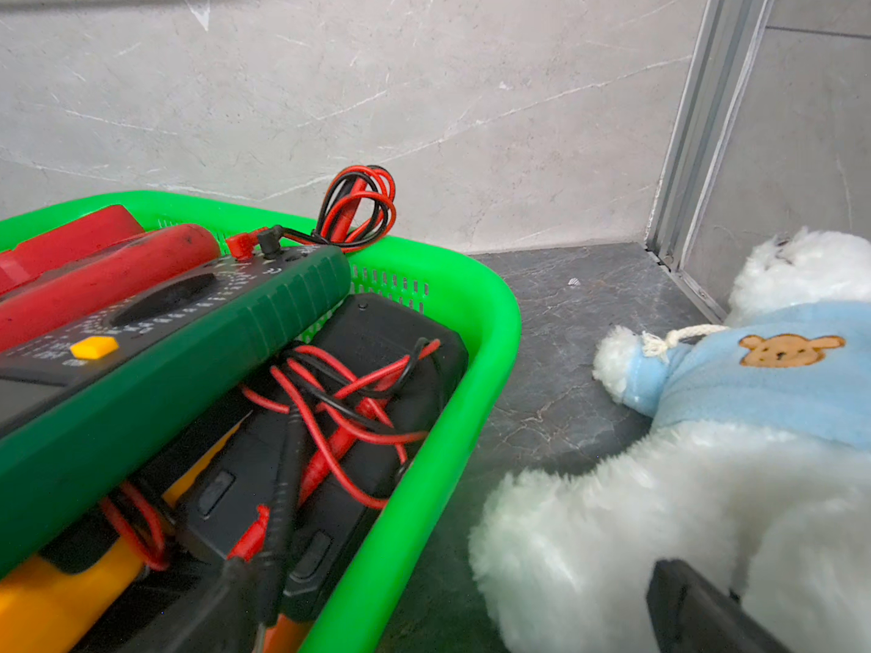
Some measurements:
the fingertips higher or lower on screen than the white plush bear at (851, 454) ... lower
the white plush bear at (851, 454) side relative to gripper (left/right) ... right
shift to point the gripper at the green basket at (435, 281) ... left 17 mm; up 11 mm
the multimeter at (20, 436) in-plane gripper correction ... left 105 mm; up 26 mm
